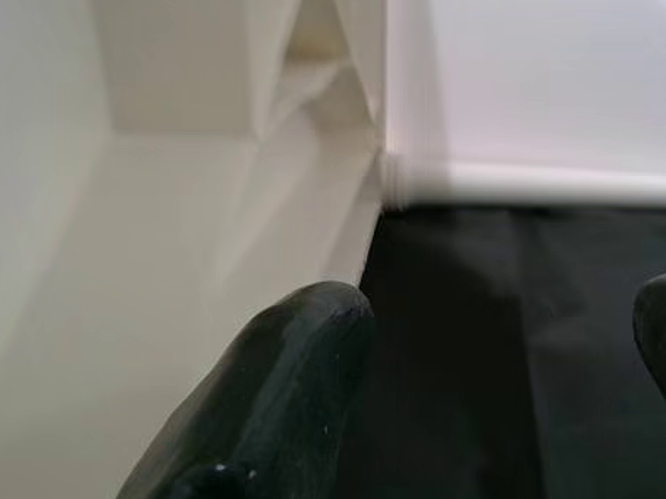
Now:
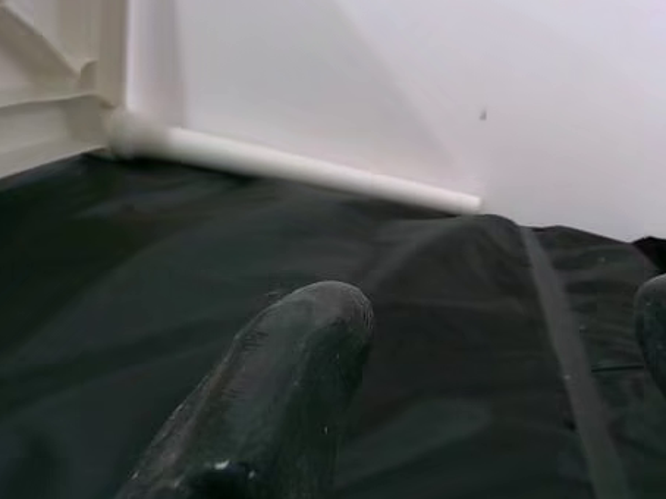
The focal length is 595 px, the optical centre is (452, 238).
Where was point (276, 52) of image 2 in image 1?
[553, 47]
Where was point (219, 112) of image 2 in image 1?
[486, 132]
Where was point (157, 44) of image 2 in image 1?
[405, 62]
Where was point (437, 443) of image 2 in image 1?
out of view
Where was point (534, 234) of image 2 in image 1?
out of view
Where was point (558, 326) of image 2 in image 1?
out of view
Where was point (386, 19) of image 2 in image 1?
out of view
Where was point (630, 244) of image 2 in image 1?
out of view
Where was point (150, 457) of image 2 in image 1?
on the gripper
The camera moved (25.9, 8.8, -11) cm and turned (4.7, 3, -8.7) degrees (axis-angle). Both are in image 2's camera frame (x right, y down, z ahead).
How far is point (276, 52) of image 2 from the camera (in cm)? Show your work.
Same point in image 1: (553, 47)
Lens distortion: small
Without the rotation = (553, 47) rotated by (-4.7, -3, 8.7) degrees = (543, 115)
Shift in x = 543 − 276 = 267 px
Pixels from centre = 543 − 452 = 91 px
Depth = (focal length × move right − pixels from centre × move ahead) / shift = (595 × 25.9 − 91 × (-11)) / 267 = (15410.5 − (-1001)) / 267 = 16411.5 / 267 = 61.5 cm
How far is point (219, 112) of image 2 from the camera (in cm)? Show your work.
Same point in image 1: (486, 132)
Lens distortion: small
Without the rotation = (486, 132) rotated by (-4.7, -3, 8.7) degrees = (466, 186)
Shift in x = 466 − 219 = 247 px
Pixels from centre = 466 − 452 = 14 px
Depth = (focal length × move right − pixels from centre × move ahead) / shift = (595 × 25.9 − 14 × (-11)) / 247 = (15410.5 − (-154)) / 247 = 15564.5 / 247 = 63.0 cm
